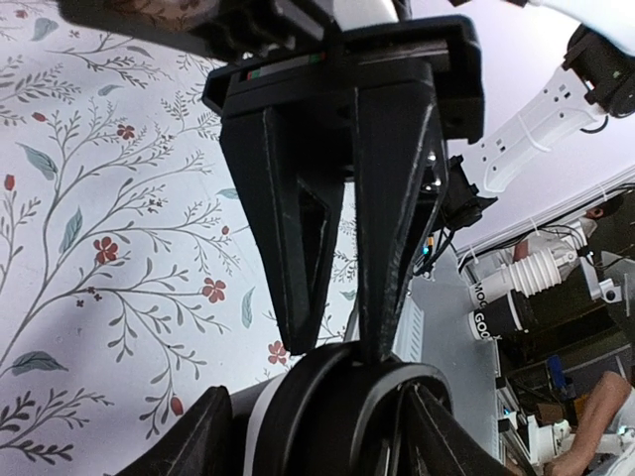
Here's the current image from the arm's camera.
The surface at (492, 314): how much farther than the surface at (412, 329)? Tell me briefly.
7.8 inches farther.
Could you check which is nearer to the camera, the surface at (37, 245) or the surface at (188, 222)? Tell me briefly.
That would be the surface at (37, 245).
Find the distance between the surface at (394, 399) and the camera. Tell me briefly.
I'd say 3.4 inches.
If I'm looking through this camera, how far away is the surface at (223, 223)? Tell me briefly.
Around 9.4 inches.
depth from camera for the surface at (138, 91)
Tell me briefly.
I'd estimate 8.6 inches.
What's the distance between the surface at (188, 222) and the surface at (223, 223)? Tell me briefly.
About 1.2 inches apart.
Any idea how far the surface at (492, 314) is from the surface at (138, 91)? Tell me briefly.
About 26.5 inches.
